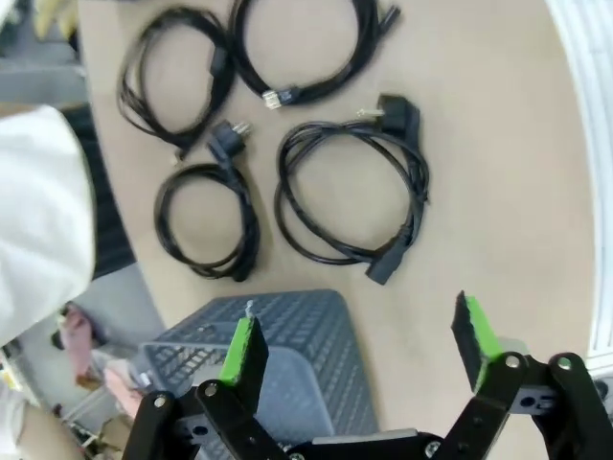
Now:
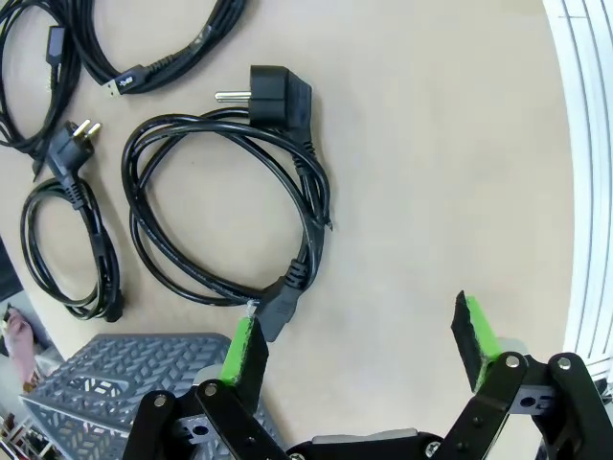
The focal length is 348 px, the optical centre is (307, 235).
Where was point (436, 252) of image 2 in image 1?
[497, 224]
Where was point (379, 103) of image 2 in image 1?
[460, 122]
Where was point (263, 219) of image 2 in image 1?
[380, 198]
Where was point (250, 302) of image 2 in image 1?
[364, 260]
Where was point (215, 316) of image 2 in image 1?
[332, 275]
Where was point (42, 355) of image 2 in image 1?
[99, 349]
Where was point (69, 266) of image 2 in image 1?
[201, 238]
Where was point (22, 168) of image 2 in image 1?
[159, 155]
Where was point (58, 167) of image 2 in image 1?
[219, 153]
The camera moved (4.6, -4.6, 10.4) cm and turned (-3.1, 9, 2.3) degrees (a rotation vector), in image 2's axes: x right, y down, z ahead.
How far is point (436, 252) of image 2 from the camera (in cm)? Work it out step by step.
Match in image 1: (497, 224)
Lens distortion: too large to triangulate
Depth: about 22.2 cm
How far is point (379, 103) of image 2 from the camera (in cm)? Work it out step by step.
Match in image 1: (460, 122)
Lens distortion: too large to triangulate
Depth: about 19.4 cm
